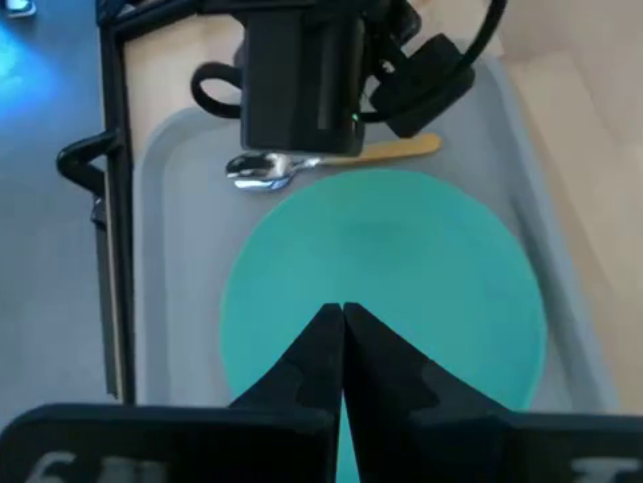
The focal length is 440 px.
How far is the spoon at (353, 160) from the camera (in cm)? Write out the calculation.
True span: about 19.2 cm
Edges: (226, 175), (433, 152)
Span in the image = sqrt((433 - 226)^2 + (175 - 152)^2) = 208 px
Depth = focal length * true span / span in the image = 440 * 19.2 / 208 = 40.6 cm
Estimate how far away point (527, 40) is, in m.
0.39
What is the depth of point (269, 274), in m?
0.38
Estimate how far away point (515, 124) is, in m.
0.35
